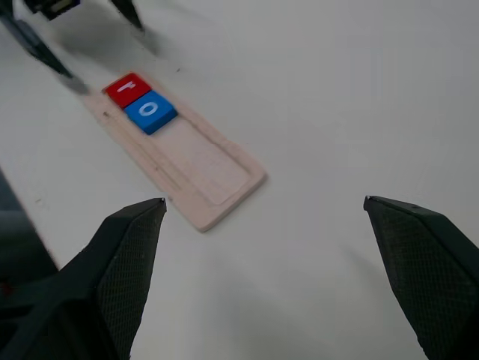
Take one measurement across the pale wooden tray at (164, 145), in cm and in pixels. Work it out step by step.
True size ≈ 6.1 cm
Opposite edges: (141, 167), (198, 114)
Size in pixels = √((198 − 141)² + (167 − 114)²) = 78 px
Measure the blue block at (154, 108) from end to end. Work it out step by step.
True size ≈ 3.2 cm
Opposite edges: (135, 123), (166, 100)
Size in pixels = √((166 − 135)² + (123 − 100)²) = 39 px
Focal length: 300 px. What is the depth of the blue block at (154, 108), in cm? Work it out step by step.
Depth = focal length × true size ÷ size in pixels = 300 × 3.2 ÷ 39 = 24.6 cm
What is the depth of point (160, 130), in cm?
23.6
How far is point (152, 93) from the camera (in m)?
0.250
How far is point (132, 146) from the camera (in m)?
0.227
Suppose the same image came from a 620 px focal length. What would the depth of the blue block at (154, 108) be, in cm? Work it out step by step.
Depth = focal length × true size ÷ size in pixels = 620 × 3.2 ÷ 39 = 50.9 cm
